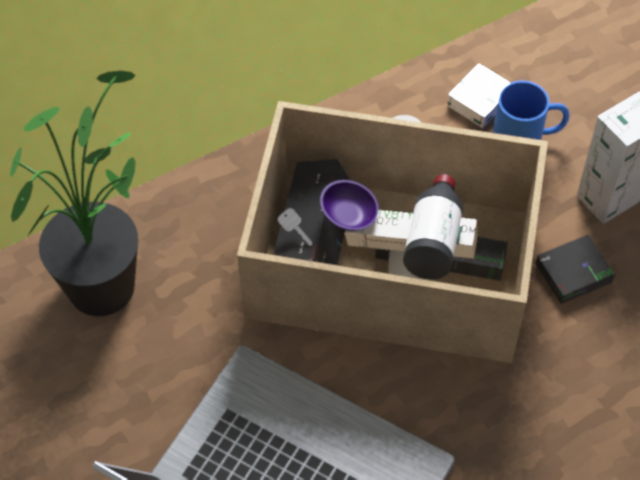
**How far does the camera sit from the key @ (x=292, y=223), in m? Use a full sentence.**
The camera sees the key @ (x=292, y=223) at a depth of 1.88 meters.

**What is the depth value of the box @ (x=477, y=95), in m? Use a full sentence.**
The depth at the box @ (x=477, y=95) is 2.09 meters.

**I want to know how far the key @ (x=292, y=223) is from the spot at pixel (x=109, y=459). Report lengths in m. Use a full sentence.**
Going straight from the key @ (x=292, y=223) to the spot at pixel (x=109, y=459) covers 0.41 meters.

**Report the depth value at the mug @ (x=526, y=107). Report lengths in m. Use a full sentence.**
Looking through the camera, the mug @ (x=526, y=107) is about 2.05 meters away.

**3 meters: is the bowl @ (x=349, y=205) farther than that from the camera?**
no

**Distance between the mug @ (x=526, y=107) and the spot at pixel (x=293, y=156) please
Report lengths in m. Use a full sentence.**
distance from the mug @ (x=526, y=107) to the spot at pixel (x=293, y=156) is roughly 0.37 meters

**whats closer to the camera the spot at pixel (x=91, y=224) or the spot at pixel (x=474, y=83)
Use a full sentence.**
From the camera's viewpoint, the closer of the spot at pixel (x=91, y=224) and the spot at pixel (x=474, y=83) is the spot at pixel (x=91, y=224).

